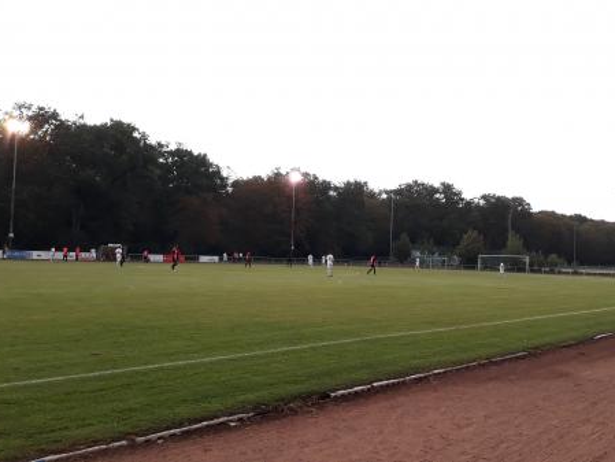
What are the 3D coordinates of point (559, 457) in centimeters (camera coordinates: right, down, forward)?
(240, 216, 631)

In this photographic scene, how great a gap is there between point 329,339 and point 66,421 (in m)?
6.98

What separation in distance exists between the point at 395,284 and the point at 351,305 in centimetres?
1490

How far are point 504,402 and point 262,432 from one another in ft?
11.6

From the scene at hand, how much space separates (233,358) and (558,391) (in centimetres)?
495

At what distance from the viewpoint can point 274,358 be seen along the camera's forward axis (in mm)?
10942

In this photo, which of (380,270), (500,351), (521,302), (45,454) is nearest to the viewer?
(45,454)

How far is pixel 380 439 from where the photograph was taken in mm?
6859

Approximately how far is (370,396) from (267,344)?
3799 millimetres

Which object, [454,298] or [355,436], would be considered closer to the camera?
[355,436]

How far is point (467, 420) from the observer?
774 cm

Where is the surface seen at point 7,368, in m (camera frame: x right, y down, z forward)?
(-4.11, 1.88, 9.31)

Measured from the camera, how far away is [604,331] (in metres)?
17.2

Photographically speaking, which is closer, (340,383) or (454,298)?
(340,383)

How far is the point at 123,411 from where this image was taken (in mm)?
7399

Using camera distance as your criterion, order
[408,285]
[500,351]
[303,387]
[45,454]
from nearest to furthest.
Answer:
[45,454] → [303,387] → [500,351] → [408,285]

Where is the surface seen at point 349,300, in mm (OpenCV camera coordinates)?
(1460, 2400, 22919)

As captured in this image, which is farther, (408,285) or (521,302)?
(408,285)

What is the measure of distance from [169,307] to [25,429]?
39.0 feet

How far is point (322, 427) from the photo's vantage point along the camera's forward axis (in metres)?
7.33

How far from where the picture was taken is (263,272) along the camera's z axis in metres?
52.6

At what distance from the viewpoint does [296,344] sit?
12449mm

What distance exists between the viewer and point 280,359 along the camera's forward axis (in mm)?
10838
